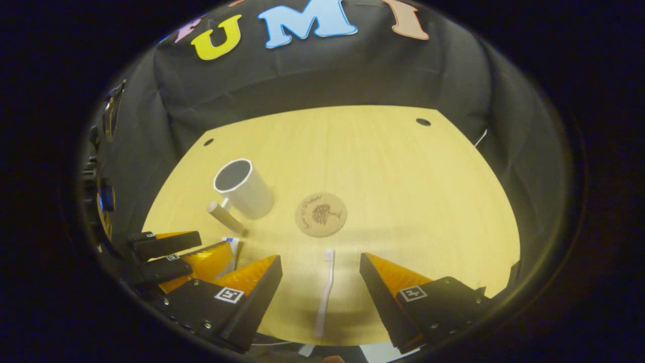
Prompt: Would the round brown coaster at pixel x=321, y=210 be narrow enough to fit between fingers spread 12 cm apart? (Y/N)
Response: Y

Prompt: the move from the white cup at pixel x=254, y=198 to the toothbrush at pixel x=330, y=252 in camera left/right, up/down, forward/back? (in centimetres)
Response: 12.8 cm right; 9.6 cm down; 2.0 cm back

